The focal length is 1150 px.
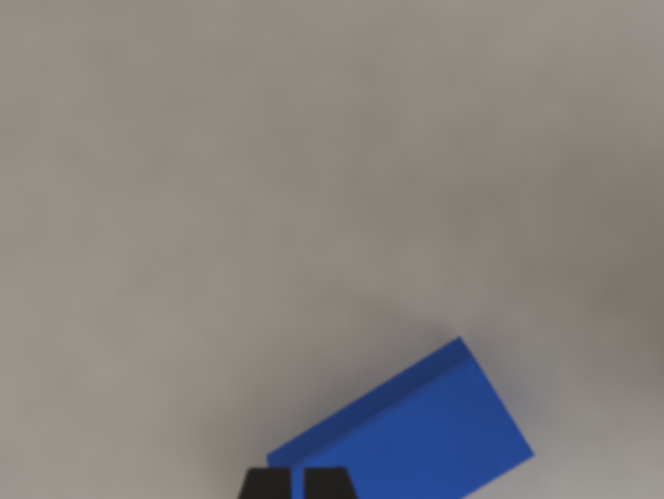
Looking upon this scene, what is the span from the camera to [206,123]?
0.240 meters

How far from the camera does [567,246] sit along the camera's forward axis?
257mm

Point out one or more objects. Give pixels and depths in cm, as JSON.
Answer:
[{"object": "block", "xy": [413, 442], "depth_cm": 24.9}]

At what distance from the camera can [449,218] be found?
25.2 centimetres

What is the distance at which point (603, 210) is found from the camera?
25.6 centimetres

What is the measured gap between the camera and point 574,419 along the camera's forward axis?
268 millimetres

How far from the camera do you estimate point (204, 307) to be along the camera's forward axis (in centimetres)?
25.0
